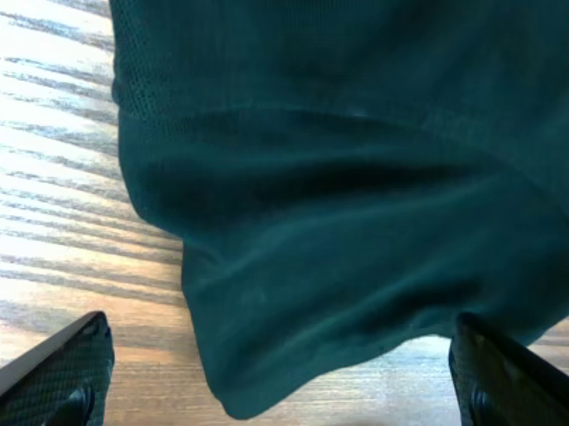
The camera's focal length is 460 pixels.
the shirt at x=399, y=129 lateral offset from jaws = 3.5 cm right.
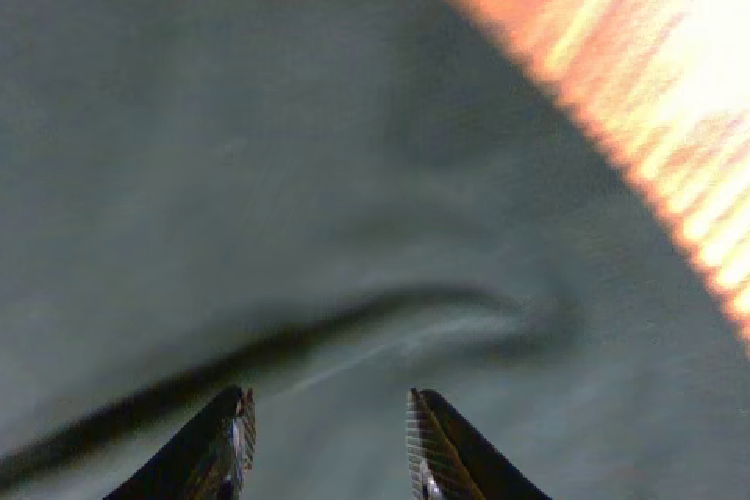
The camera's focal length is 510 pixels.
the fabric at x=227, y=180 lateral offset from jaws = 2.9 cm left.
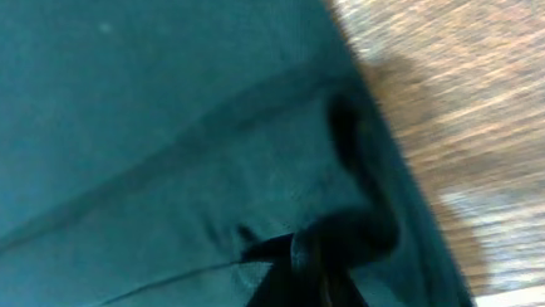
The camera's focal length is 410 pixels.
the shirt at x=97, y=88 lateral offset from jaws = 6.9 cm left.
